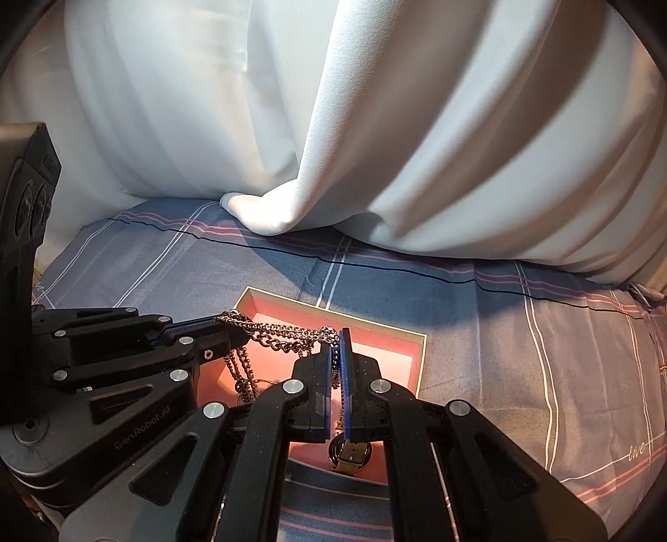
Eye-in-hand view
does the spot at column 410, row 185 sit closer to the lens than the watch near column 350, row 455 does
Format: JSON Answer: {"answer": false}
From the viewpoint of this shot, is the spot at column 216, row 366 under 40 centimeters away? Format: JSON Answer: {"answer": true}
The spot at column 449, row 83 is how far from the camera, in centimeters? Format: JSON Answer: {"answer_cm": 13.7}
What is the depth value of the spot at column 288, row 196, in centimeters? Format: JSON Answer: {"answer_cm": 27.3}
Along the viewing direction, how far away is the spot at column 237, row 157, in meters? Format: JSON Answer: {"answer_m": 0.369}
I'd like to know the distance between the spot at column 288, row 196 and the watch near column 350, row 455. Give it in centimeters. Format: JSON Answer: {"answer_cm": 25.6}
